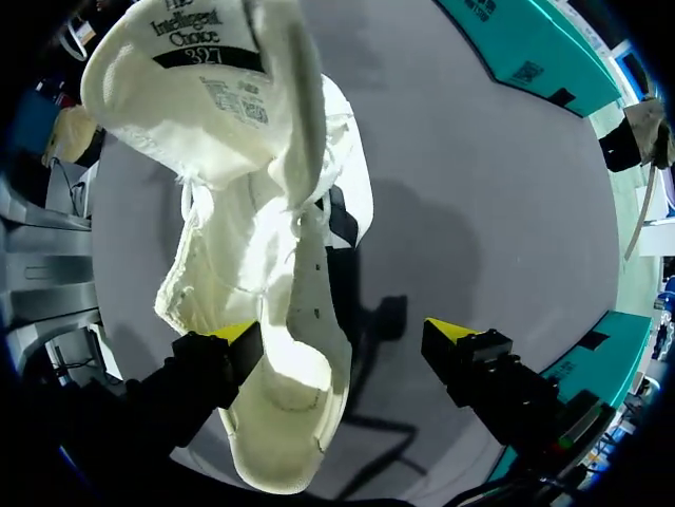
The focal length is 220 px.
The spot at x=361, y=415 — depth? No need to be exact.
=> 173 mm
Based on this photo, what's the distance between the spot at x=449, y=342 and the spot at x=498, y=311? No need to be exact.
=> 147 mm
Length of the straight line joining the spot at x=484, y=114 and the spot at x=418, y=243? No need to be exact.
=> 173 mm
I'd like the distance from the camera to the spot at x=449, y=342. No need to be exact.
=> 81 mm
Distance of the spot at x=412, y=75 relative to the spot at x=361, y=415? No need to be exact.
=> 356 mm
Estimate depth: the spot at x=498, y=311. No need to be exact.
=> 176 mm
